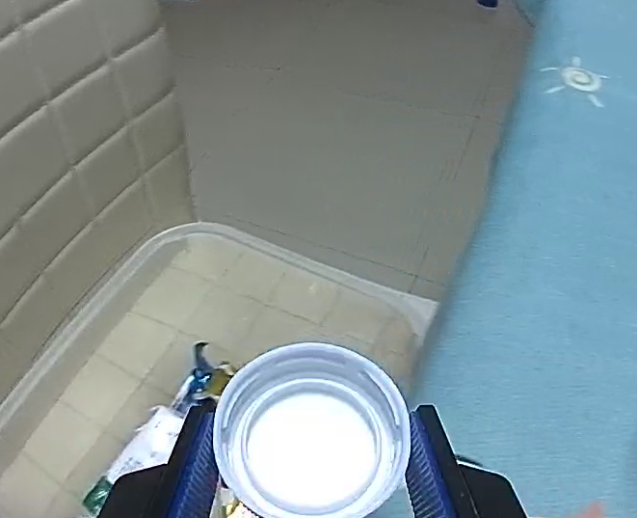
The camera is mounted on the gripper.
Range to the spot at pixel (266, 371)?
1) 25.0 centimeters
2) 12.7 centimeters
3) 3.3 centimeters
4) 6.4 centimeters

2

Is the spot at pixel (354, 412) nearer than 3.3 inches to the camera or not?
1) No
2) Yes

1

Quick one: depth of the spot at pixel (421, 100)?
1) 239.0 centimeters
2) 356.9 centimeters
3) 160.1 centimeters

3

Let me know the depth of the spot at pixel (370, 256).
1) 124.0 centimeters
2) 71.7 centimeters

1

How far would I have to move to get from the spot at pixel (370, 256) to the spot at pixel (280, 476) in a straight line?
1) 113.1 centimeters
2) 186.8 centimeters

1

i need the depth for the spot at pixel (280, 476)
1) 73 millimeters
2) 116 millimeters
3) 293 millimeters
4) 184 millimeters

2

